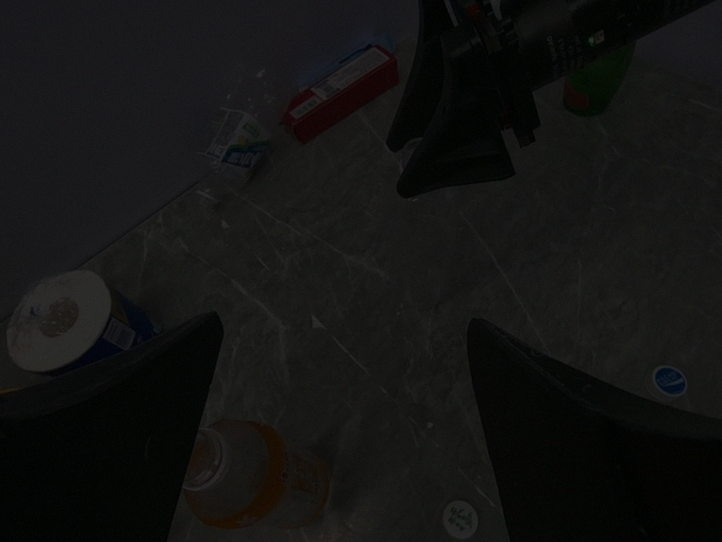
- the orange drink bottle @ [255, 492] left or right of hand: Left.
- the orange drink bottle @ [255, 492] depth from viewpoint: 9.7 inches.
